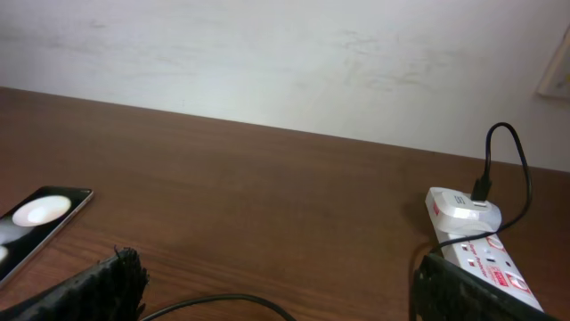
How far forward, along the gripper's axis, is the phone from the tips of the jaws, in cm?

19.3 cm

How much lateral travel brings the tool tip in line with the phone, in cm?

left: 28.8 cm

